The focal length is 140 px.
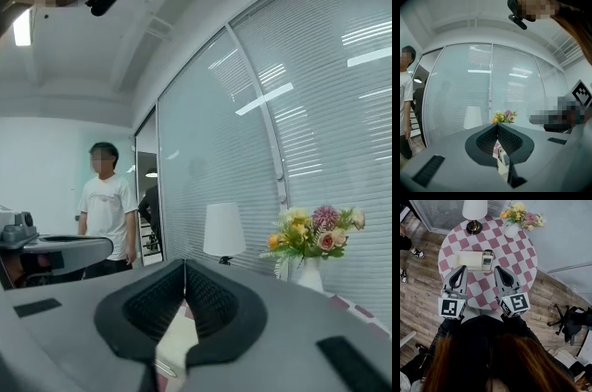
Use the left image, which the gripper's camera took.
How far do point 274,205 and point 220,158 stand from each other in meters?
0.41

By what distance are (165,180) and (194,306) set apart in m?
1.27

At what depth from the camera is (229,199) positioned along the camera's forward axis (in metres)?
0.78

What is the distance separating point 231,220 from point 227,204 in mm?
57

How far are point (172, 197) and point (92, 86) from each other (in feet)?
8.83

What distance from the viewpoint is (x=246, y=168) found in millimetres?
689

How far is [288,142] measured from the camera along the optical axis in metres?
0.52

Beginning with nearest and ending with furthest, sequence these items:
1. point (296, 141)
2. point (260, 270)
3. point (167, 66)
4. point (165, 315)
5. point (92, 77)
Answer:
1. point (165, 315)
2. point (296, 141)
3. point (260, 270)
4. point (167, 66)
5. point (92, 77)

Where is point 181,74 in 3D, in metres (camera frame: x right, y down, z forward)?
(-0.119, -1.174, 1.081)

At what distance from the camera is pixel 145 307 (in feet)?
0.21

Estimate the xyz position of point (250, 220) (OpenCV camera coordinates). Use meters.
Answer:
(0.274, 0.127, 0.681)

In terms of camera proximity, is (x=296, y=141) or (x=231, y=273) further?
(x=296, y=141)

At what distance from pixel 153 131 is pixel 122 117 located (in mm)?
748

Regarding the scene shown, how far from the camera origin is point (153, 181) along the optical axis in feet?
7.95

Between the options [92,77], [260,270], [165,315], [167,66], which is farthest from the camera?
[92,77]

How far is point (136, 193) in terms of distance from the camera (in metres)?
2.20

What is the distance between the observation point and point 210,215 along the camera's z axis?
0.49 meters

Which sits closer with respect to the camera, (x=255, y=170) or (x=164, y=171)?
(x=255, y=170)

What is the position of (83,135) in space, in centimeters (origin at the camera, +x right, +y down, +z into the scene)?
(-172.0, -91.9, 166.8)

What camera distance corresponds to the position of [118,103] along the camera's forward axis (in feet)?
6.79

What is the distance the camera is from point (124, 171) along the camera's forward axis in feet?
6.75

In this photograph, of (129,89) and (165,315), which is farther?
(129,89)

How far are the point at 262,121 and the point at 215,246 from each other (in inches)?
23.95
